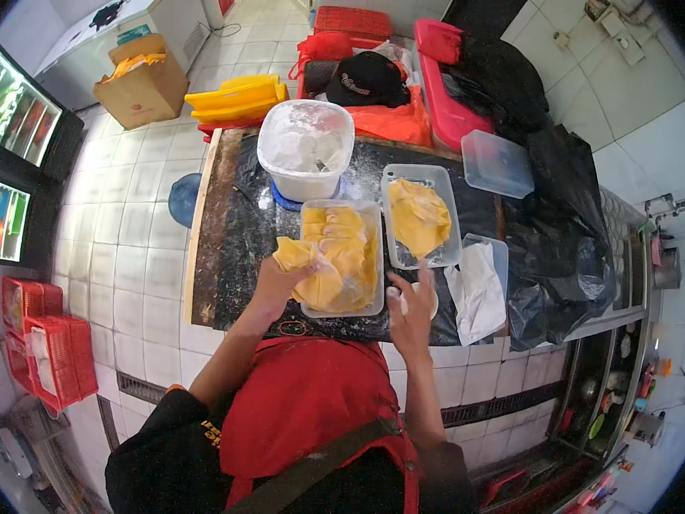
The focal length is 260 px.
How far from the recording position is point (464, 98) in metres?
0.682

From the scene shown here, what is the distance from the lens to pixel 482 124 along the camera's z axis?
2.241ft

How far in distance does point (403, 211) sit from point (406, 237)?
0.061 metres

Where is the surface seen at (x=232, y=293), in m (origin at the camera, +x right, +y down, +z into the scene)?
(-0.247, 0.081, 0.552)

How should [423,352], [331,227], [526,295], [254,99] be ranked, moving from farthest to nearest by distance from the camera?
[254,99] > [526,295] > [331,227] > [423,352]

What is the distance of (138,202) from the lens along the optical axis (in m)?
1.359

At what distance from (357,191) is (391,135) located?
0.271 m

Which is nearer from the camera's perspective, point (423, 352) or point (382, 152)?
point (423, 352)

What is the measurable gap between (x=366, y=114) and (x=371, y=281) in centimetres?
54.7

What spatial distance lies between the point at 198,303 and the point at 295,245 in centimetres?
31.2

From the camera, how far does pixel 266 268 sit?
15.95 inches

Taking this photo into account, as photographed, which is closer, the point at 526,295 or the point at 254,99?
the point at 526,295

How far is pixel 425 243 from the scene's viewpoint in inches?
23.90

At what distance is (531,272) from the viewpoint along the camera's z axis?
0.608m

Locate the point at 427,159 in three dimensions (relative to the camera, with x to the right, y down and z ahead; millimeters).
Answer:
(233, -264, 656)

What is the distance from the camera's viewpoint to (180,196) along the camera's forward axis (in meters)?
0.998

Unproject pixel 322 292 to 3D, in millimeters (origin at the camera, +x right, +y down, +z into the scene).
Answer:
(-33, 61, 442)

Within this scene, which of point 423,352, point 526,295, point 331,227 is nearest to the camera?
point 423,352

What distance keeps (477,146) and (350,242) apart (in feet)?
1.485

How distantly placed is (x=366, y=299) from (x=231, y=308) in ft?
0.988

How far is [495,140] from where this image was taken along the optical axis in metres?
0.599

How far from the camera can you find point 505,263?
24.94 inches

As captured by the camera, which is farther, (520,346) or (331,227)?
(520,346)
